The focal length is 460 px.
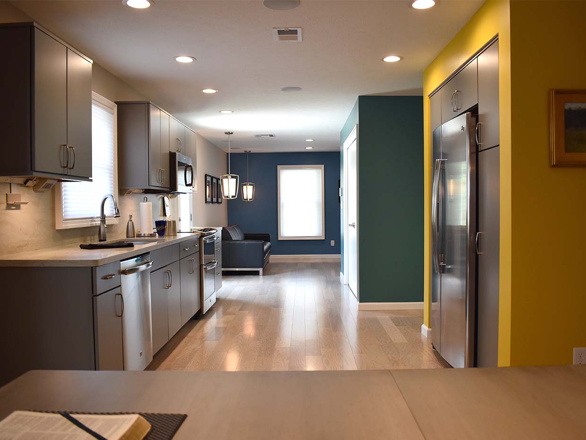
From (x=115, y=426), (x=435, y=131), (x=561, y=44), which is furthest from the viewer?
(x=435, y=131)

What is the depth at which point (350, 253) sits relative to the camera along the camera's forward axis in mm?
6539

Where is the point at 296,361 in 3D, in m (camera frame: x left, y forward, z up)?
(-0.02, 3.62, -1.11)

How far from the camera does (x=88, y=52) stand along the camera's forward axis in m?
3.63

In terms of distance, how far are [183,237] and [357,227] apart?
218cm

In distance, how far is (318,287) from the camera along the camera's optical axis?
693 cm

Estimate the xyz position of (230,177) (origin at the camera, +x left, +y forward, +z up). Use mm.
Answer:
(1006, 7426, 692)

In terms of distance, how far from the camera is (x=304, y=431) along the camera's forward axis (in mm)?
779

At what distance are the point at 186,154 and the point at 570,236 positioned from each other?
433 centimetres

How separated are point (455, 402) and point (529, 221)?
1856 mm

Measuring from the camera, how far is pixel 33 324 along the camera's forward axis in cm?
254

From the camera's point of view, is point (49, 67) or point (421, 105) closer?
point (49, 67)

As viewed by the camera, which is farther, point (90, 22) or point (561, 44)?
point (90, 22)

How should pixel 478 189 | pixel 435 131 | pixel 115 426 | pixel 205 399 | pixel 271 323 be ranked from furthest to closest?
pixel 271 323 → pixel 435 131 → pixel 478 189 → pixel 205 399 → pixel 115 426

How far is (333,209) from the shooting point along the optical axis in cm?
1055

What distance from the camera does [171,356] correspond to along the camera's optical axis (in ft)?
12.4

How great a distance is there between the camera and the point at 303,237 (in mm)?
10555

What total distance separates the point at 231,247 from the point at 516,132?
6.35m

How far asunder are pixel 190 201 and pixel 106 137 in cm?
333

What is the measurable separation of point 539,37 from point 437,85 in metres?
1.43

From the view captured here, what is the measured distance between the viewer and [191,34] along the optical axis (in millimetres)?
3295

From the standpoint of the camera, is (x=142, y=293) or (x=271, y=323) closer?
(x=142, y=293)

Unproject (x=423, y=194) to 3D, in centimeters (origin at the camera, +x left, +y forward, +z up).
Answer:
(-153, 539, 30)
